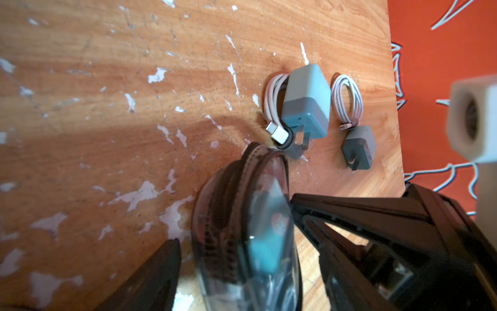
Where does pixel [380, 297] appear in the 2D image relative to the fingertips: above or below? below
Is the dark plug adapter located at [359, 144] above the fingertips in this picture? yes
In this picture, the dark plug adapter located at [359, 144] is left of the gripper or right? right
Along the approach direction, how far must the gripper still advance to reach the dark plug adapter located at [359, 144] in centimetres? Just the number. 13.5
